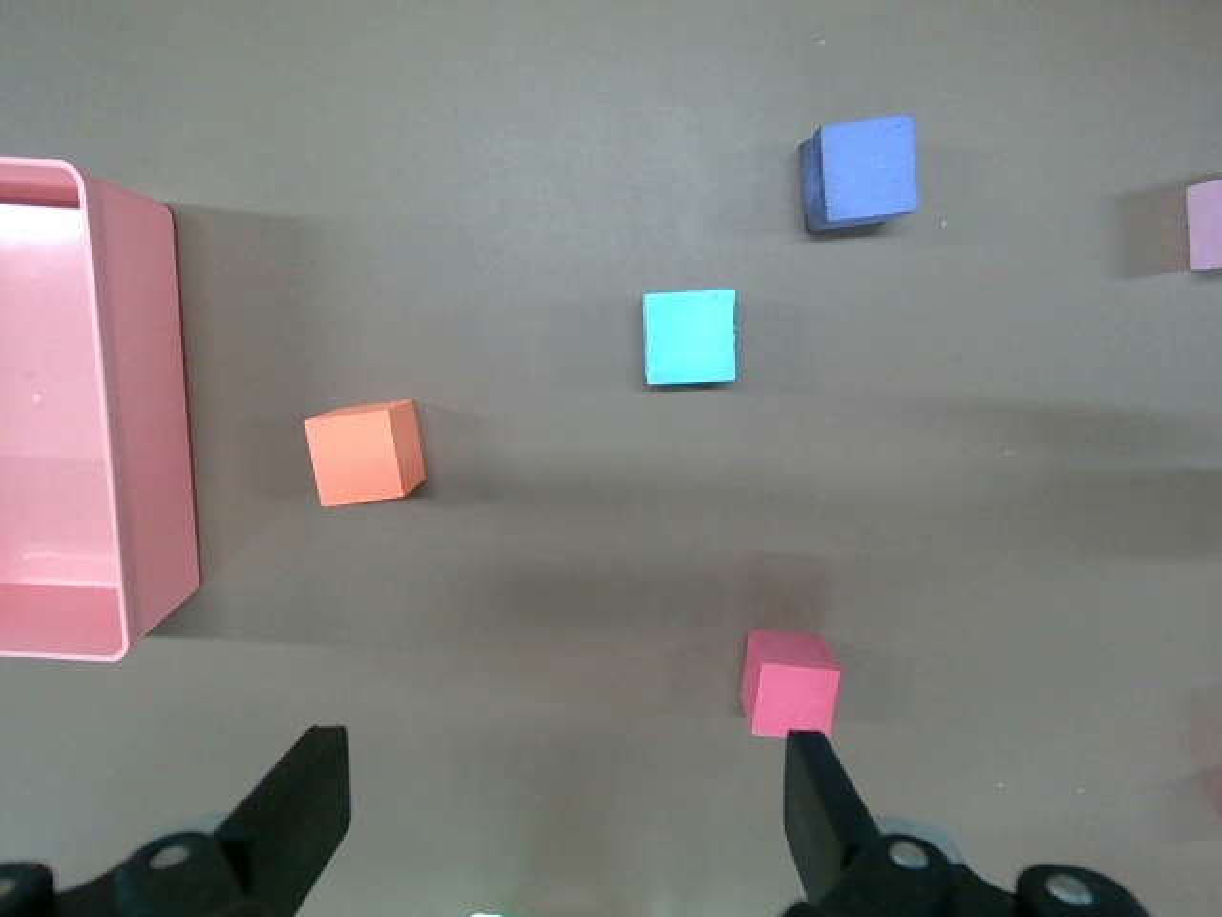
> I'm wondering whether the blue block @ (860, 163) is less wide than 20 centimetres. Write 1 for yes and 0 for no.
1
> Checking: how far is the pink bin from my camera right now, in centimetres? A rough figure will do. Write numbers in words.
Fifty-nine centimetres.
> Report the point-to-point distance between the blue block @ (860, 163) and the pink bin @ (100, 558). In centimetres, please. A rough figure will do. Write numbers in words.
Sixty-four centimetres.
